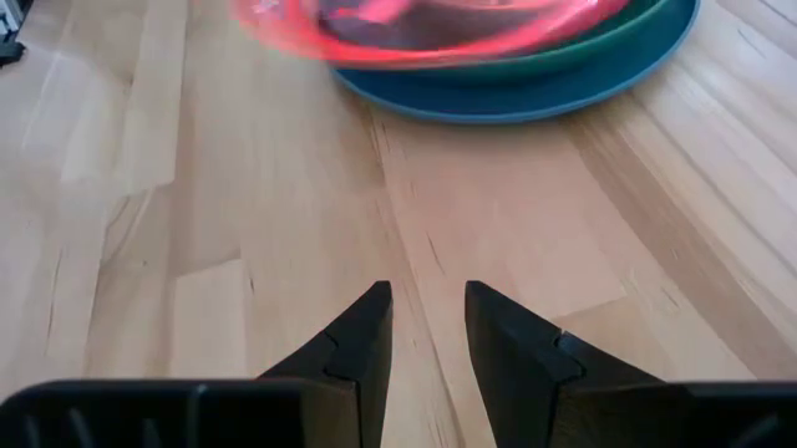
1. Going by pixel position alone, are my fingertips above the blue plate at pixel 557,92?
No.
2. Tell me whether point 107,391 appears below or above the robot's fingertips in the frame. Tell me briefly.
Point 107,391 appears below the robot's fingertips in the frame.
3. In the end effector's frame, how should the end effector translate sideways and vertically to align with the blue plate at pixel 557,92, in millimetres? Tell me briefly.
Go 82 millimetres right and 46 millimetres up.
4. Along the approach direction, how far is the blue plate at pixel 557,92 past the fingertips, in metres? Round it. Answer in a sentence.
For the fingertips to be even with the blue plate at pixel 557,92, the arm must advance 0.15 metres.
